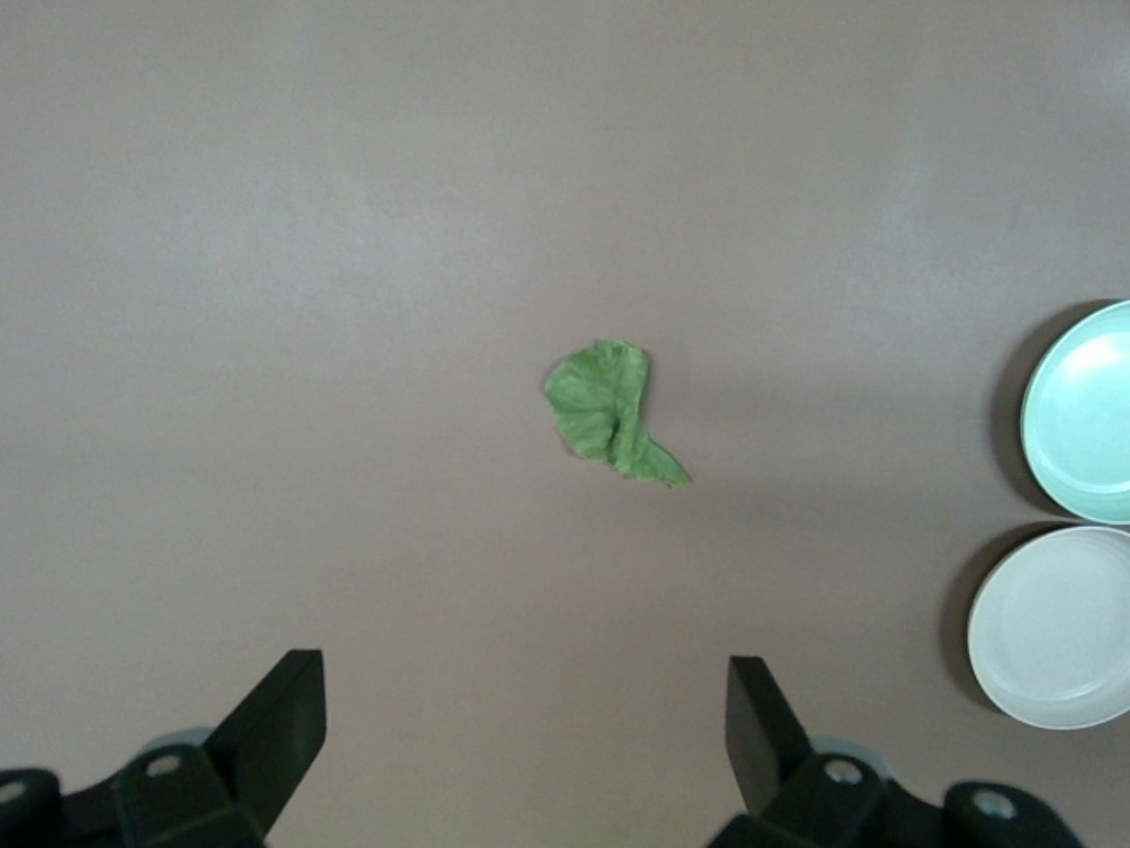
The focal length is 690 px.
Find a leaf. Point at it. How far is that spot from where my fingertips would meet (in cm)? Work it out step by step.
Where the fingertips would meet: at (527, 690), depth ≈ 16.4 cm
Leaf: at (594, 389), depth ≈ 58.9 cm
Forward = object depth − fingertip depth = 58.9 − 16.4 = 42.5 cm
Right of the fingertips ≈ 3.1 cm
Down from the fingertips ≈ -9.8 cm
Distance = √(forward² + right² + down²) = √(42.5² + 3.1² + (-9.8)²) = 43.7 cm
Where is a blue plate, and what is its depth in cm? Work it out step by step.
Location: (1077, 398)
Opposite edges: (1075, 327), (1075, 513)
Size in pixels = 513 − 327 = 186 px
Real size ≈ 16.4 cm
Depth = focal length × real size / size in pixels = 690 × 16.4 / 186 = 60.8 cm
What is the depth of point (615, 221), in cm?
57.8
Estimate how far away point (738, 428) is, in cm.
60.8
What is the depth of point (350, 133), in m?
0.562
